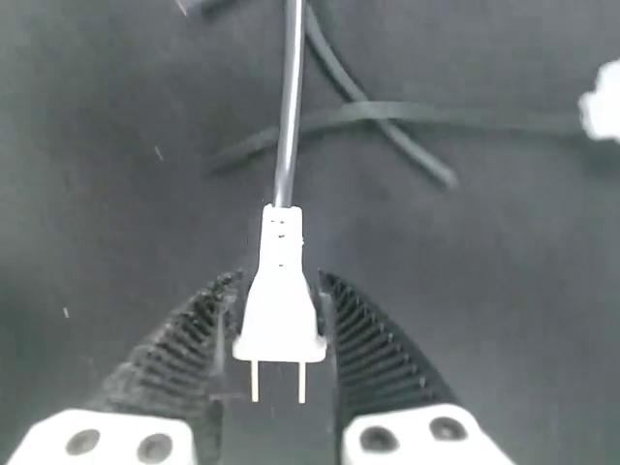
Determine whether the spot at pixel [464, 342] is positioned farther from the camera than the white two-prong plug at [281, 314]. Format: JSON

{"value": true}

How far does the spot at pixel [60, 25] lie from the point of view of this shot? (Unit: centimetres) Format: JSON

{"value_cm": 14.1}

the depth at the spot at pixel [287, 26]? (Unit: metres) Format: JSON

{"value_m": 0.138}

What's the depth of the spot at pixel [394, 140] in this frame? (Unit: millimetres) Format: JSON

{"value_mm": 155}

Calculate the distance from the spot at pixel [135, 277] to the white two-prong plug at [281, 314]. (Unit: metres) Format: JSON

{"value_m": 0.084}

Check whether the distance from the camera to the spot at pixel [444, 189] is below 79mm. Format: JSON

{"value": false}

